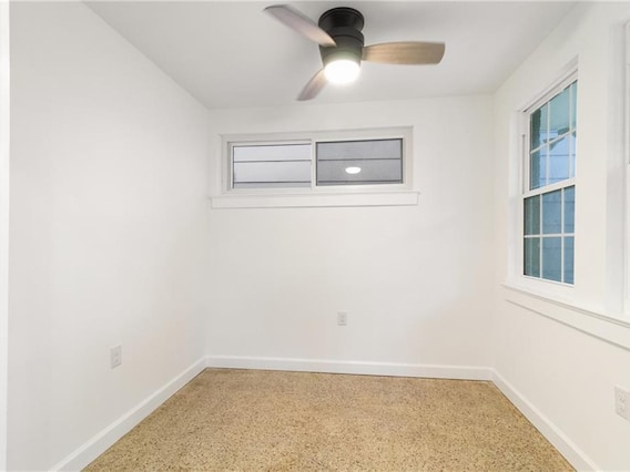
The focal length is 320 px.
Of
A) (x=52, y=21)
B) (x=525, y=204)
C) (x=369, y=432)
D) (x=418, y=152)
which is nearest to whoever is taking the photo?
(x=52, y=21)

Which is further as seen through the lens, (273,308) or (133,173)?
(273,308)

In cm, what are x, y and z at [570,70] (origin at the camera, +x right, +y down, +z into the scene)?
(142, -92, 176)

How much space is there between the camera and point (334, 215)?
2.86m

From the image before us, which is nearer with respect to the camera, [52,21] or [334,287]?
[52,21]

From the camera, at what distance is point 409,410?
7.14 feet

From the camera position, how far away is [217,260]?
3.00 metres

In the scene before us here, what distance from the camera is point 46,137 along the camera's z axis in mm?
1453

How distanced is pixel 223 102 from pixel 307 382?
2.51 metres

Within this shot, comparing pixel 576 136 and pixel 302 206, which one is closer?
pixel 576 136

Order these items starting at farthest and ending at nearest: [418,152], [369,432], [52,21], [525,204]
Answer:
[418,152] → [525,204] → [369,432] → [52,21]

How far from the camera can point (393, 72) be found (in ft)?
7.50

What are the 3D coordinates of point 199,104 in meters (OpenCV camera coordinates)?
(-1.02, -1.16, 2.83)

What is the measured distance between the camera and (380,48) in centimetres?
168

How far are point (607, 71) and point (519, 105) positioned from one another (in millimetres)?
834

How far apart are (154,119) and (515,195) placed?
265 cm

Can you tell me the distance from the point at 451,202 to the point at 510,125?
0.70m

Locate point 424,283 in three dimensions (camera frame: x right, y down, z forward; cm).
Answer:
(94, 41, 274)

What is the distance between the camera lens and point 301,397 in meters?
2.37

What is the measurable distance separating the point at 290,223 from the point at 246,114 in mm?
1088

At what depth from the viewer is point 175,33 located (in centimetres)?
187

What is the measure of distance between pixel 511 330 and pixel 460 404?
653 millimetres

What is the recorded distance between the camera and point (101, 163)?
1.76 metres
